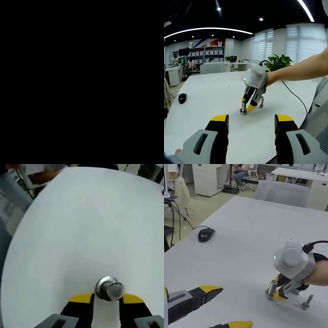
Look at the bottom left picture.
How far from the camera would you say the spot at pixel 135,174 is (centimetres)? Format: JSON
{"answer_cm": 137.7}

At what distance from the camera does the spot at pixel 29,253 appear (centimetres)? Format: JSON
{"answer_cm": 17.5}

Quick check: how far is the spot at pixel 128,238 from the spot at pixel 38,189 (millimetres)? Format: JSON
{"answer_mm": 691}

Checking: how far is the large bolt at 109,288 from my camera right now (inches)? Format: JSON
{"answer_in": 3.0}

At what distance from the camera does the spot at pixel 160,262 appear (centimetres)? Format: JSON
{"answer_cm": 13.5}

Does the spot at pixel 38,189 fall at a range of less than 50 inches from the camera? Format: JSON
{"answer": true}

